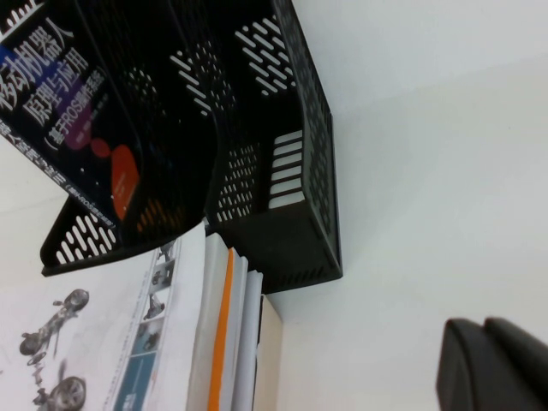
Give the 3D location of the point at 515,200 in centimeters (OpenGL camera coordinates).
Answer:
(20.5, 1.4, -44.3)

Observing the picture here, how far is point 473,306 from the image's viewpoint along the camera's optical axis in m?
0.388

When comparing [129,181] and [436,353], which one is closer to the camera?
[436,353]

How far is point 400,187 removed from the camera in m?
0.504

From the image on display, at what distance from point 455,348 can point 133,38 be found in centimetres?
54.9

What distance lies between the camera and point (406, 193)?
0.495 m

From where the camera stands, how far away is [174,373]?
32.6cm

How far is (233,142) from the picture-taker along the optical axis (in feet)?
1.757

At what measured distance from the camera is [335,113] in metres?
0.636

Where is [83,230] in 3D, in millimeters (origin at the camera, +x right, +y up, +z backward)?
(-193, -14, -534)

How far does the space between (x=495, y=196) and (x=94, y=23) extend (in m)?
0.417

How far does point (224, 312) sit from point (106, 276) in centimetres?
11.9

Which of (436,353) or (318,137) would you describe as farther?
(318,137)

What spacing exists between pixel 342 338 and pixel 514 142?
0.251m

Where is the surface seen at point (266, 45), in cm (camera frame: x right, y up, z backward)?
(-0.6, 19.1, -58.1)

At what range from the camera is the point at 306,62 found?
53.5 cm

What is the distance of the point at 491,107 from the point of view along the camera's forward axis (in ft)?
1.762

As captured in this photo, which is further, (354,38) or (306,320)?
(354,38)

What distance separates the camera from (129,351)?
35.6cm

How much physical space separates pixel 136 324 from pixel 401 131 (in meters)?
0.348

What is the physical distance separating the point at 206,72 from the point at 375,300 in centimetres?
29.3
